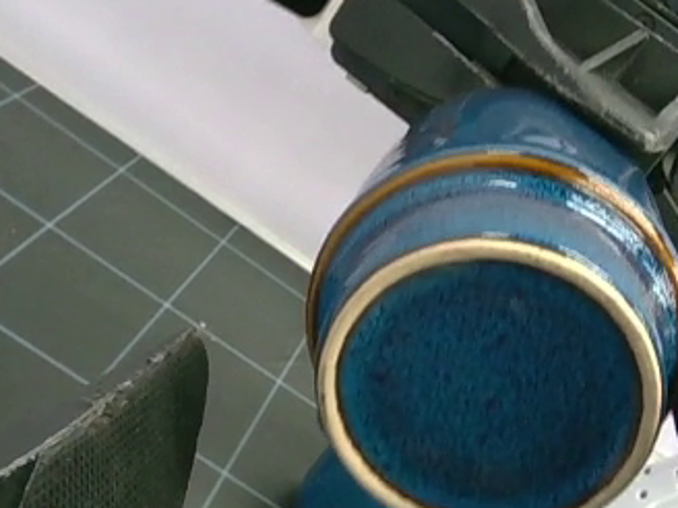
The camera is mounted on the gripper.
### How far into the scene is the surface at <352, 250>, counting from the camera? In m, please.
0.121

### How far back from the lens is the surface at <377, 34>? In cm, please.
22.8

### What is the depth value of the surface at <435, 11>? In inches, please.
8.7

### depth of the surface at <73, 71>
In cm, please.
80.4

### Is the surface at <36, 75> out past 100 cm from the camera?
no

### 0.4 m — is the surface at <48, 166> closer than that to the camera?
no

